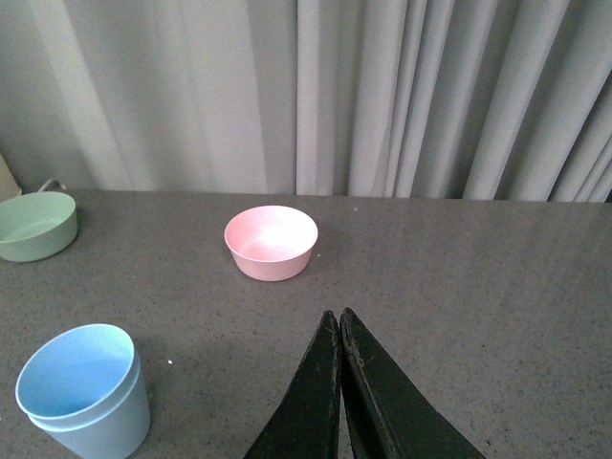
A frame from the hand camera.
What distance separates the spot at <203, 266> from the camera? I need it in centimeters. The spot at <203, 266> is at a depth of 50 cm.
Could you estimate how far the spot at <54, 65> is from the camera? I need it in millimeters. In camera coordinates, the spot at <54, 65> has a depth of 538 mm.
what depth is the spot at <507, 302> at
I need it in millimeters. Along the camera's viewing axis, the spot at <507, 302> is 458 mm out.
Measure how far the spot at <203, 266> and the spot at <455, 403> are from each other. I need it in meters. The spot at <203, 266> and the spot at <455, 403> are 0.33 m apart.
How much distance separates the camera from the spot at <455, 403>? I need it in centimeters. From the viewpoint of this photo, the spot at <455, 403> is 35 cm away.
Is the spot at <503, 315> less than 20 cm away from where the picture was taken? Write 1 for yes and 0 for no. 0
